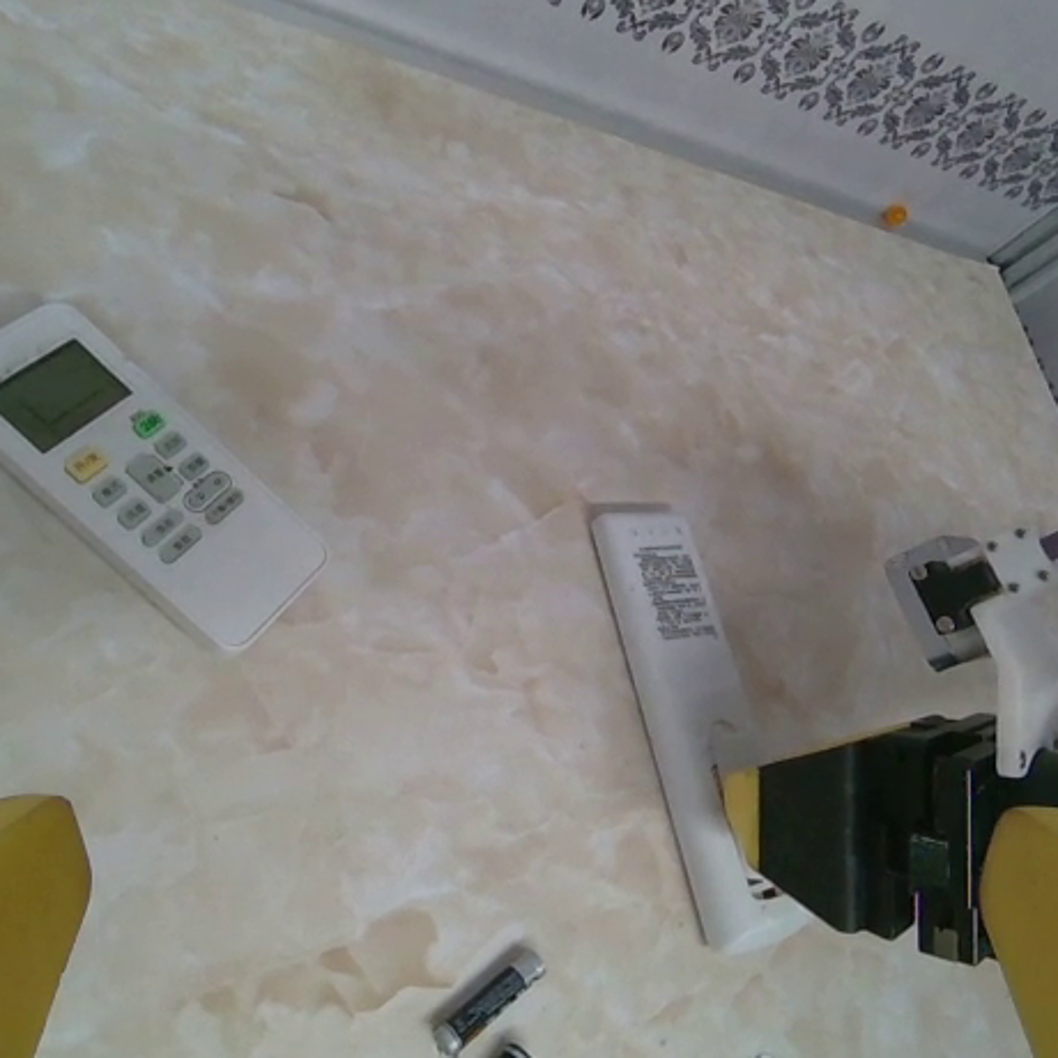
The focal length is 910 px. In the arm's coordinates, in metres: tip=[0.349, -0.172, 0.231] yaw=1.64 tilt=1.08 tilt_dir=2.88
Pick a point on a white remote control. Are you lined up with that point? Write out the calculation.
White remote control: pixel (44, 394)
Going straight down, the gripper lands at: (137, 970)
Offset right in the picture ≈ -0.068 m
Offset up in the picture ≈ 0.165 m
Picture right, in the arm's axes = (cos(yaw), sin(yaw)) = (cos(1.64), sin(1.64)) = (-0.069, 0.998)
Picture up, in the arm's axes = (-sin(yaw), cos(yaw)) = (-0.998, -0.069)
Move = offset right · picture right + offset up · picture up = -0.068 · (-0.069, 0.998) + 0.165 · (-0.998, -0.069) = (-0.160, -0.079) m
Goal = tip + move = (0.349, -0.172) + (-0.160, -0.079) = (0.189, -0.251) m
Distance to move = √((-0.160)² + (-0.079)²) = 0.178 m
Lined up (within 0.02 m)? 0.178 ≥ 0.02, so no
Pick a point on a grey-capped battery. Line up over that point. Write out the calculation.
Grey-capped battery: pixel (504, 987)
Going straight down, the gripper lands at: (137, 970)
Offset right in the picture ≈ 0.113 m
Offset up in the picture ≈ -0.001 m
Picture right, in the arm's axes = (cos(yaw), sin(yaw)) = (cos(1.64), sin(1.64)) = (-0.069, 0.998)
Picture up, in the arm's axes = (-sin(yaw), cos(yaw)) = (-0.998, -0.069)
Move = offset right · picture right + offset up · picture up = 0.113 · (-0.069, 0.998) + (-0.001) · (-0.998, -0.069) = (-0.007, 0.113) m
Goal = tip + move = (0.349, -0.172) + (-0.007, 0.113) = (0.342, -0.059) m
Distance to move = √((-0.007)² + 0.113²) = 0.113 m
Lined up already (within 0.02 m)? 0.113 ≥ 0.02, so no
